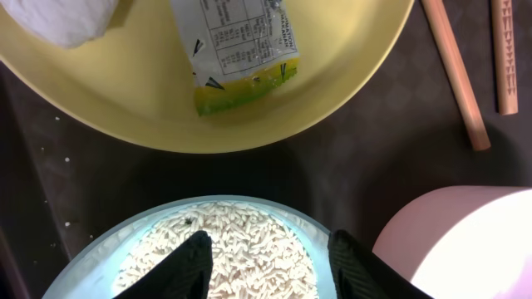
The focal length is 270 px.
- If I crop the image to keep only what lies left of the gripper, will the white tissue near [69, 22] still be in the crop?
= yes
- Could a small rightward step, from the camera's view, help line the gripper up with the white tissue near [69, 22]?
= no
